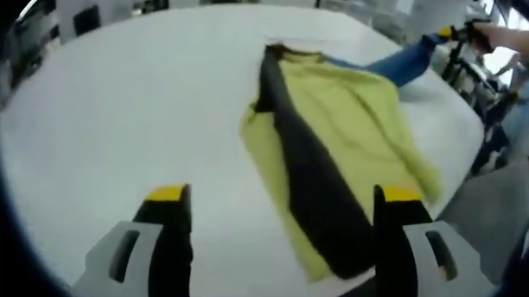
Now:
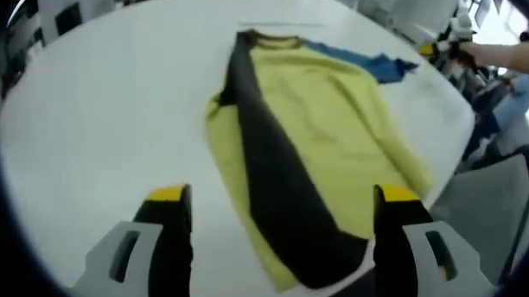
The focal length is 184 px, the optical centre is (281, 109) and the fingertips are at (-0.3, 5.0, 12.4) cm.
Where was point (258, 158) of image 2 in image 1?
[297, 161]
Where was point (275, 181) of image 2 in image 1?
[313, 179]
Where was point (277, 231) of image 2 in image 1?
[314, 225]
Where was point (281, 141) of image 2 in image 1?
[316, 145]
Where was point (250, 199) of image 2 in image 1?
[289, 197]
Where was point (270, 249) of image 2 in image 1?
[308, 241]
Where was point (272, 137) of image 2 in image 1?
[308, 142]
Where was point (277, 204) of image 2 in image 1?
[315, 199]
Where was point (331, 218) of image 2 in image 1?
[361, 212]
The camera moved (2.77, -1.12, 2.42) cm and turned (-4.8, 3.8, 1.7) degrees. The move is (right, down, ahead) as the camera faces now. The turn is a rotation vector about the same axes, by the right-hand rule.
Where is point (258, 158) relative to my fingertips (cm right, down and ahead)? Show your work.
Match in image 1: (297, 161)
Lens distortion: small
With the camera's turn undone = (297, 161) rotated by (4.8, -3.8, -1.7) degrees = (286, 144)
Shift in x = 286 − 258 = 28 px
Pixels from centre = 286 − 281 = 5 px
Depth = (focal length × move right − pixels from centre × move ahead) ÷ shift = (184 × 2.77 − 5 × 2.42) ÷ 28 = (509.68 − 12.1) ÷ 28 = 497.58 ÷ 28 = 17.8 cm
Right of the camera ≈ -2.2 cm
Down from the camera ≈ 4.9 cm
From the fingertips = (right, down, depth) − fingertips = (-2.2, 4.9, 17.8) − (-0.3, 5.0, 12.4) = (-1.9, -0.1, 5.4) cm
Between the fingers? no
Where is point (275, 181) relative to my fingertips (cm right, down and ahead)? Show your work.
Match in image 1: (313, 179)
Lens distortion: too large to triangulate
Depth by eye ≈ 16.2 cm
Right of the camera ≈ -0.5 cm
Down from the camera ≈ 6.8 cm
From the fingertips = (right, down, depth) − fingertips = (-0.5, 6.8, 16.2) − (-0.3, 5.0, 12.4) = (-0.2, 1.8, 3.8) cm
Between the fingers? no
